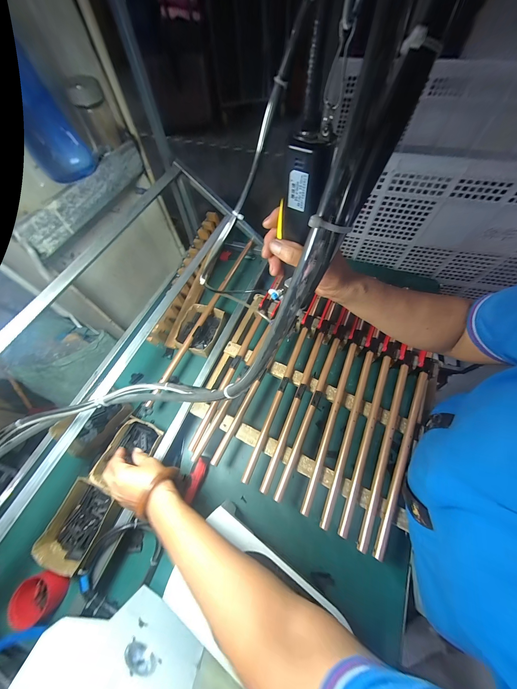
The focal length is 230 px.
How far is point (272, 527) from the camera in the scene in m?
0.468

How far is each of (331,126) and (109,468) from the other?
525mm

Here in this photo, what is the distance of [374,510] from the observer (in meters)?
0.425

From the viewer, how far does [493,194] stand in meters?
0.587

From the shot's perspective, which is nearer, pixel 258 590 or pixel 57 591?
pixel 258 590

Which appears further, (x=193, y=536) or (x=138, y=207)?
(x=138, y=207)

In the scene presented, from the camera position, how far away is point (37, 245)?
18.69 inches

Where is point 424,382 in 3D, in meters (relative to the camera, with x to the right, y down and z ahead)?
(0.374, 0.086, 0.513)

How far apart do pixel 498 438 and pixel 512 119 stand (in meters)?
1.331

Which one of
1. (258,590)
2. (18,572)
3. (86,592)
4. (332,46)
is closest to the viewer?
(332,46)

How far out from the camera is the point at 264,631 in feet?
0.690

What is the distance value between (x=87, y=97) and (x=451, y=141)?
4.492ft

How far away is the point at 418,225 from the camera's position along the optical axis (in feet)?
2.317

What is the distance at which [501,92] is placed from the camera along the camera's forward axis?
0.825m

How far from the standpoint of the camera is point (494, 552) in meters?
0.192

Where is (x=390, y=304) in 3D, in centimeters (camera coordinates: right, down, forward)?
(18.2, -5.5, 31.5)

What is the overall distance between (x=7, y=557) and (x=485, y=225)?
140.9 centimetres

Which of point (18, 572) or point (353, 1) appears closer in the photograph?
point (353, 1)

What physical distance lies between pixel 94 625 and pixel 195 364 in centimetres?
45.8

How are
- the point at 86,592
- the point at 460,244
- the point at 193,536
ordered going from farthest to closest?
the point at 460,244, the point at 86,592, the point at 193,536

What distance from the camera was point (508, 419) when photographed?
23.2cm

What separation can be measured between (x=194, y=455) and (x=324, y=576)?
331 mm

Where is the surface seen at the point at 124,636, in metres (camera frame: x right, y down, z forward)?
(-0.189, 0.412, 0.321)
